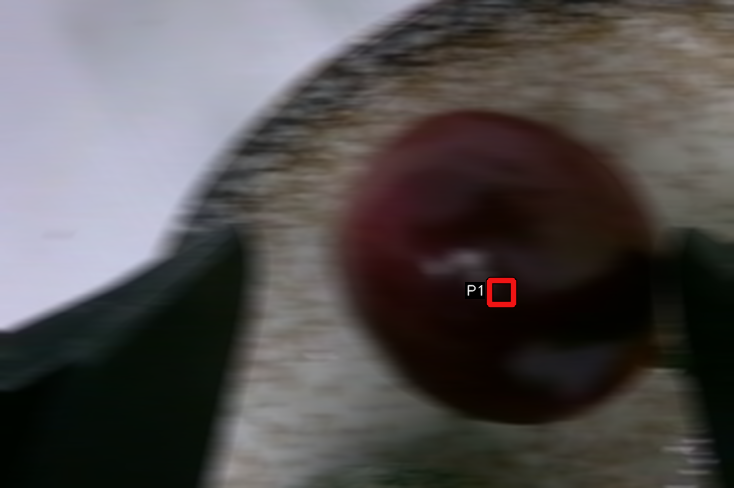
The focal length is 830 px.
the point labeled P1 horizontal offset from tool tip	right by 7 millimetres
